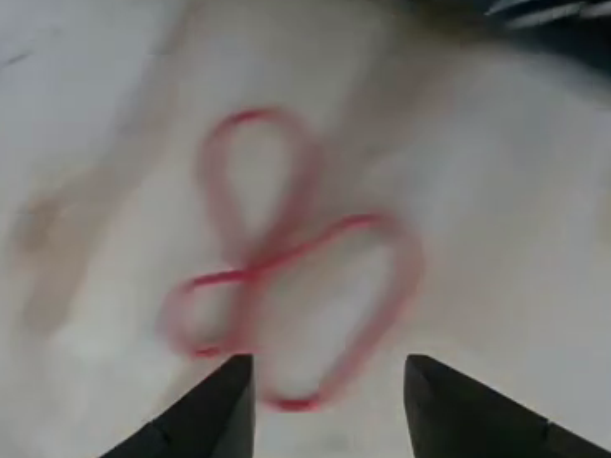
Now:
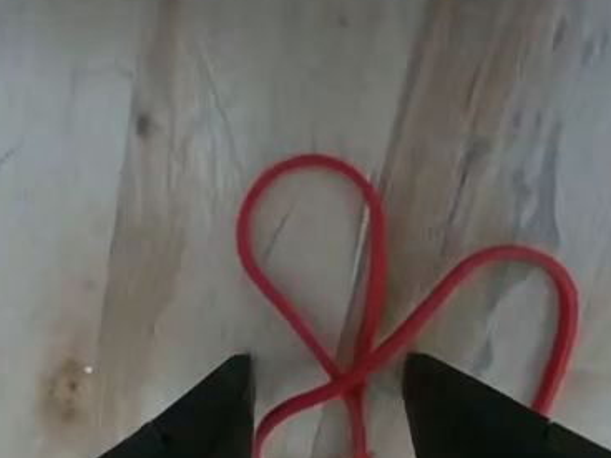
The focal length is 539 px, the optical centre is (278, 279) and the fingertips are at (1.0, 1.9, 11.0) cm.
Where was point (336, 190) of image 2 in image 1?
[280, 141]
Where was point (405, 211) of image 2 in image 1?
[322, 171]
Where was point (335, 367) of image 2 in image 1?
[249, 259]
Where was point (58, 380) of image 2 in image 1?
[38, 215]
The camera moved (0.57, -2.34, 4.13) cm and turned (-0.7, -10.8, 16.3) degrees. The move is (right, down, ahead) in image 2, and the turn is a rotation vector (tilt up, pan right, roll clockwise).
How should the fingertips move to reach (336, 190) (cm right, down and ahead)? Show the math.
In image 1: (280, 141)
Lens distortion: small
Without the rotation = (280, 141) rotated by (0.7, 10.8, -16.3) degrees = (341, 123)
Disparity in y = 123 - 190 = -67 px
Pixels from centre = 123 - 279 = -156 px
Depth = (focal length * move down - pixels from centre * move ahead) / disparity = (539 * (-2.34) - (-156) * 4.13) / (-67) = (-1261.26 - (-644.28)) / (-67) = -616.98 / (-67) = 9.2 cm
Right of the camera = (x - centre x) * depth / focal length = (336 - 278) * 9.2 / 539 = 1.0 cm
Down from the camera = (y - centre y) * depth / focal length = (190 - 279) * 9.2 / 539 = -1.5 cm
Offset = (right, down, depth) - fingertips = (1.0, -1.5, 9.2) - (1.0, 1.9, 11.0) = (0.0, -3.4, -1.8) cm
Is that point where the fingertips would close? no
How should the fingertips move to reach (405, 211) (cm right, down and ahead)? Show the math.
In image 1: (322, 171)
Lens distortion: small
Without the rotation = (322, 171) rotated by (0.7, 10.8, -16.3) degrees = (391, 138)
Disparity in y = 138 - 211 = -73 px
Pixels from centre = 138 - 279 = -141 px
Depth = (focal length * move down - pixels from centre * move ahead) / disparity = (539 * (-2.34) - (-141) * 4.13) / (-73) = (-1261.26 - (-582.33)) / (-73) = -678.93 / (-73) = 9.3 cm
Right of the camera = (x - centre x) * depth / focal length = (405 - 278) * 9.3 / 539 = 2.2 cm
Down from the camera = (y - centre y) * depth / focal length = (211 - 279) * 9.3 / 539 = -1.2 cm
Offset = (right, down, depth) - fingertips = (2.2, -1.2, 9.3) - (1.0, 1.9, 11.0) = (1.2, -3.1, -1.7) cm
Is that point where the fingertips would close? no
